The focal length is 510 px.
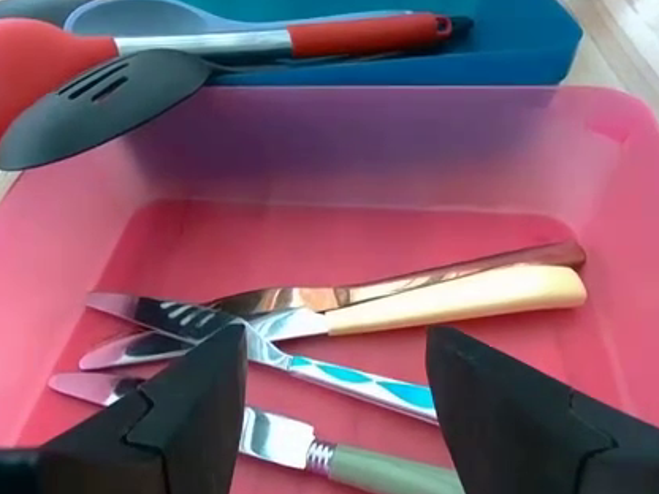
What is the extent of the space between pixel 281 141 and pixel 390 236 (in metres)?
0.074

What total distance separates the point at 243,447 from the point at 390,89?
0.170m

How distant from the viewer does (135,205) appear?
0.283 metres

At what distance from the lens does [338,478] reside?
18.0cm

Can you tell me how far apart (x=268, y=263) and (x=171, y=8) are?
15.1cm

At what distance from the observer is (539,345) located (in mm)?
221

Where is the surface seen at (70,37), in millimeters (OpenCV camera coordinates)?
(-129, -104, 246)

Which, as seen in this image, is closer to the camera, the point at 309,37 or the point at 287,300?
the point at 287,300

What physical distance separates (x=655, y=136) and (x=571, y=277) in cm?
6.4

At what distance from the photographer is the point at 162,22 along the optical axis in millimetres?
272

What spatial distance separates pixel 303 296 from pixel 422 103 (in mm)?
107

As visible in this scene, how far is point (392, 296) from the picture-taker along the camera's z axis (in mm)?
229

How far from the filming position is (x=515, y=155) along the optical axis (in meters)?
0.259

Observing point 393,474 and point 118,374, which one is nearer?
point 393,474

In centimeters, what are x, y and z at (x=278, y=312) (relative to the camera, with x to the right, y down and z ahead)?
(-2.4, 3.0, 22.9)

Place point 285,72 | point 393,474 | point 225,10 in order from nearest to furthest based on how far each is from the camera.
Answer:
point 393,474 → point 285,72 → point 225,10

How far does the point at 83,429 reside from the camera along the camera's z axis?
0.060 metres

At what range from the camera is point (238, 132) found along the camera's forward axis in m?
0.262

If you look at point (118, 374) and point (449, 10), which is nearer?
point (118, 374)

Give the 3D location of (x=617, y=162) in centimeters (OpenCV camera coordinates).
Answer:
(12.6, -3.7, 23.5)

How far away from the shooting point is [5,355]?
0.196m

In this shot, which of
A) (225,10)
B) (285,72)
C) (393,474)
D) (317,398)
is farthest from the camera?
(225,10)

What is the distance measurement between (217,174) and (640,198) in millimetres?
200
